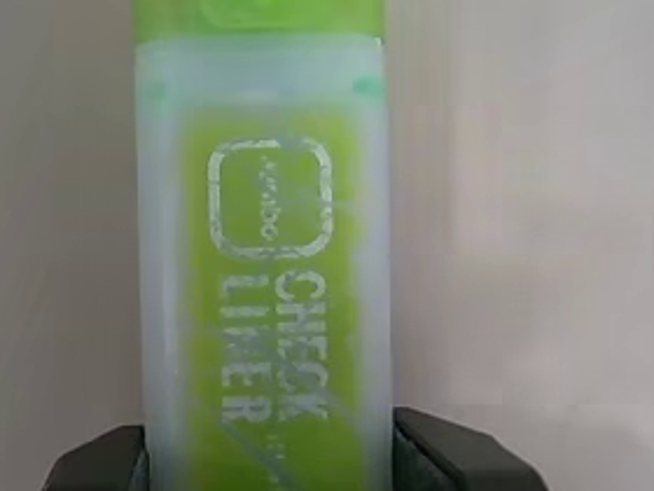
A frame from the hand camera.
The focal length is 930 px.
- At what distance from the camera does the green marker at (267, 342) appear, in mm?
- 80 millimetres
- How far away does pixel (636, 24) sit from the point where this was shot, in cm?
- 10.9 centimetres
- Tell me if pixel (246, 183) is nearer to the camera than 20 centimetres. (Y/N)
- Y
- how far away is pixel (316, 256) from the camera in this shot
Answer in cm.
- 8.0 centimetres
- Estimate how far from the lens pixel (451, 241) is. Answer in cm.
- 10.5 centimetres
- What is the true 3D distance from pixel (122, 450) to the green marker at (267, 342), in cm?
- 1.6 centimetres
